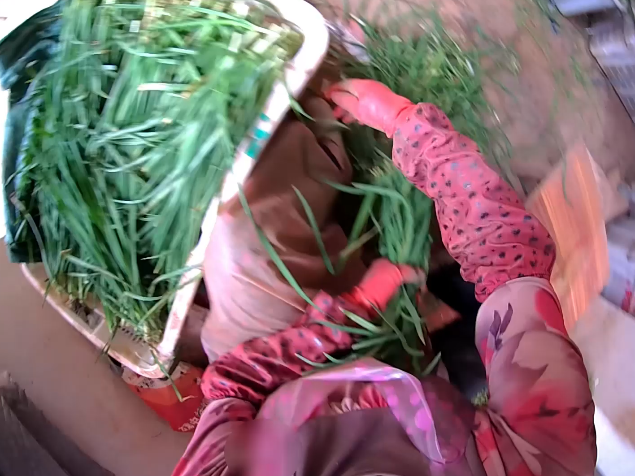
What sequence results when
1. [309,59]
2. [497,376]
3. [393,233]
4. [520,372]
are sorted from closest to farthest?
[520,372]
[497,376]
[309,59]
[393,233]

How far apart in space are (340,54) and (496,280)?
614mm

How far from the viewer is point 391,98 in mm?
314

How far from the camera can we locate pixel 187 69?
0.266m

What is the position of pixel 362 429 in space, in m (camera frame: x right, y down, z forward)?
(0.037, 0.176, 0.205)

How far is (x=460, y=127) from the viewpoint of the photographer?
659 millimetres

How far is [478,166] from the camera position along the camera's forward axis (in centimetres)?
26.1

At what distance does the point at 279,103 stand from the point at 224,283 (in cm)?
21.8

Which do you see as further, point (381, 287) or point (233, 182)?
point (381, 287)

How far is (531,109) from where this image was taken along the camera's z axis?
646mm

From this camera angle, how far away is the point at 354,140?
630mm

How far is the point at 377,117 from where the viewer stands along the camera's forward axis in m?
0.322

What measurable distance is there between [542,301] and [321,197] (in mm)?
368

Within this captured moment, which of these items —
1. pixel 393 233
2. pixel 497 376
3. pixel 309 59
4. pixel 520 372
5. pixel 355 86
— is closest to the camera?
pixel 520 372

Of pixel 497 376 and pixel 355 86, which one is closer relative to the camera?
pixel 497 376

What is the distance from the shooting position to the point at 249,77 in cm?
26.2

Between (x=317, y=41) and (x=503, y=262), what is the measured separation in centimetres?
33.6

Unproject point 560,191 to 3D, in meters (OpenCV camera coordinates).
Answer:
(0.536, -0.103, 0.428)

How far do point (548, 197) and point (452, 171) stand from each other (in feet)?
1.220

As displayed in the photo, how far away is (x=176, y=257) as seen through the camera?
15.18 inches

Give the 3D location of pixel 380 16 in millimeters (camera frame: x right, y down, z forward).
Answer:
(155, -605, 554)

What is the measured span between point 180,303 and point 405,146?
38.2 cm

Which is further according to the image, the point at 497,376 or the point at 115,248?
the point at 115,248
